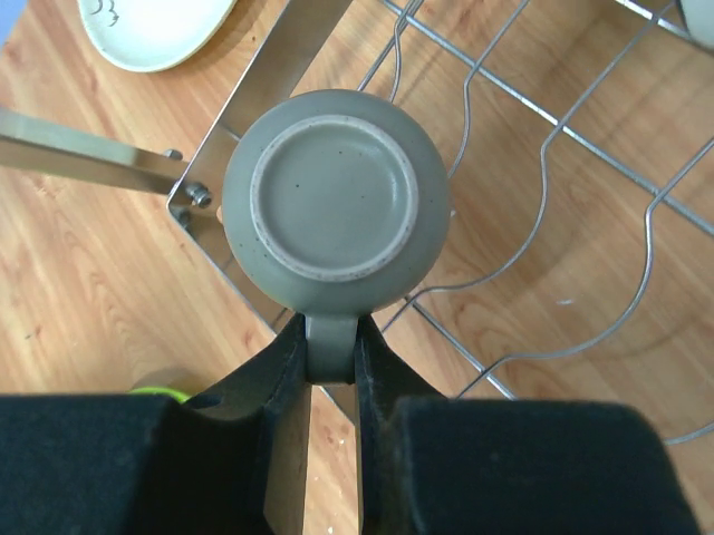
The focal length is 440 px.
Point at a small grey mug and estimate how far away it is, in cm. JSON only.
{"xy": [334, 200], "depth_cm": 10.2}
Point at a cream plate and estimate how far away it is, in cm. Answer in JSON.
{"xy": [151, 28], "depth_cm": 28.7}
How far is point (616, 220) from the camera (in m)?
0.181
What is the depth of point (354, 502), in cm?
23.2
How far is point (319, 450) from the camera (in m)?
0.240
